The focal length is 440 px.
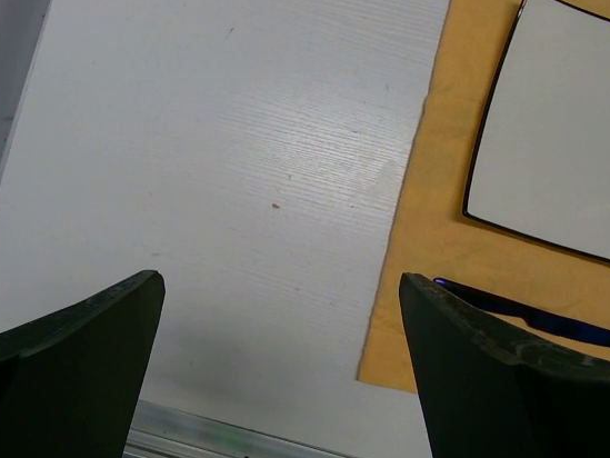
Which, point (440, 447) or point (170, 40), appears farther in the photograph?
point (170, 40)

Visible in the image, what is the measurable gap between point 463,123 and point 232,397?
337mm

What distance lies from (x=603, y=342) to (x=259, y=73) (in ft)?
1.36

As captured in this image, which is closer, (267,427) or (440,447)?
(440,447)

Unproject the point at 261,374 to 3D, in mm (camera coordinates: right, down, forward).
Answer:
(-41, 136, 406)

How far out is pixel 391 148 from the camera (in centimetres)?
41.5

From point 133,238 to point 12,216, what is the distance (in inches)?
4.60

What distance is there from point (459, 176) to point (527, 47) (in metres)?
0.13

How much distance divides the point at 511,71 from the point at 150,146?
0.34 meters

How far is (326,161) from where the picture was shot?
1.352 ft

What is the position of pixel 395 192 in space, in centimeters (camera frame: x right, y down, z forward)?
(8.5, -3.4, 41.4)

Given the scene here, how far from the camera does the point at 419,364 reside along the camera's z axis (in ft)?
0.42

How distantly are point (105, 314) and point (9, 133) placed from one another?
391 millimetres

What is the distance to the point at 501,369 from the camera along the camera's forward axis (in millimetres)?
77

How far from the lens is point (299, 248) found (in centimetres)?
41.0

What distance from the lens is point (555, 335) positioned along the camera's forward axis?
0.41 meters

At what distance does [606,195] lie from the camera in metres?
0.41

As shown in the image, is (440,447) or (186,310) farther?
(186,310)

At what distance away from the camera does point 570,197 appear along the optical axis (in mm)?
407

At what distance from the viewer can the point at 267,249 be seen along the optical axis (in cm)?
40.9

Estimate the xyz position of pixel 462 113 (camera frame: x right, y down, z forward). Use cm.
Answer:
(14.9, -10.9, 41.5)
